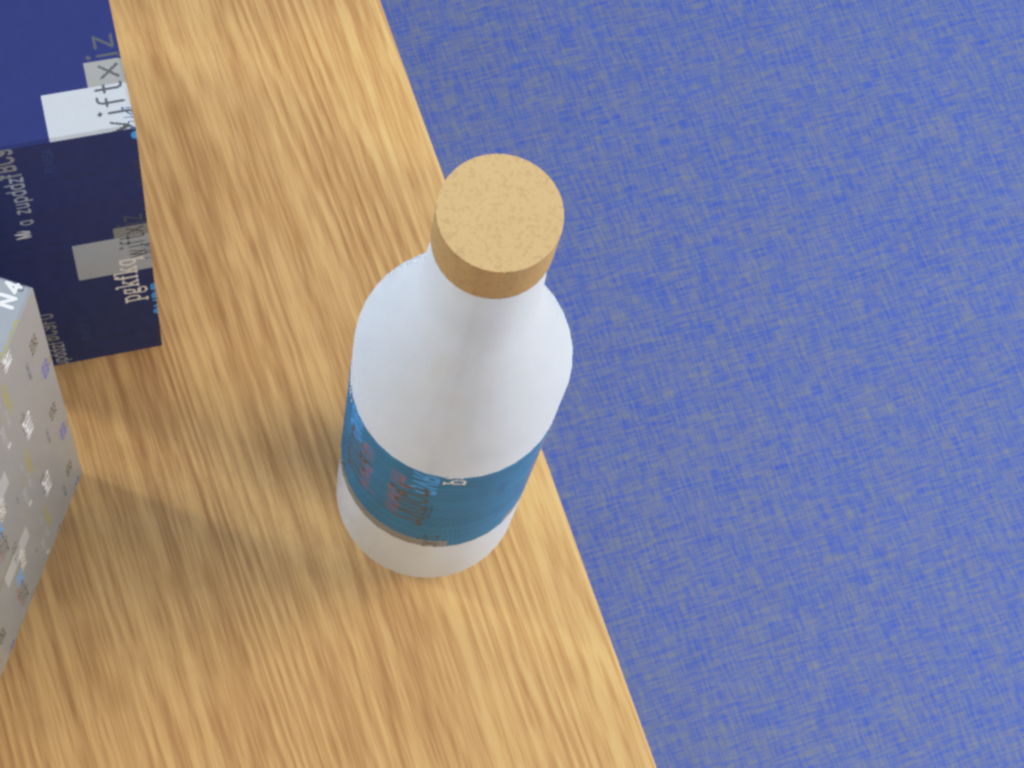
(1) From where the camera sits, does the surface at <854, 734> lie nearer than the surface at <460, 435>?
Solution: no
(2) Is the surface at <71, 181> more remote from the camera than the surface at <162, 476>?
Solution: no
(3) What depth does the camera see the bottle located at <456, 375> at?
Solution: 0.547 metres
(4) If I drew a straight line from the bottle located at <456, 375> to the surface at <162, 476>, how long would it be?
Solution: 0.189 metres
(5) Taking depth into account, what's the distance between the surface at <852, 23> and the surface at <71, 181>?
Solution: 1.134 metres
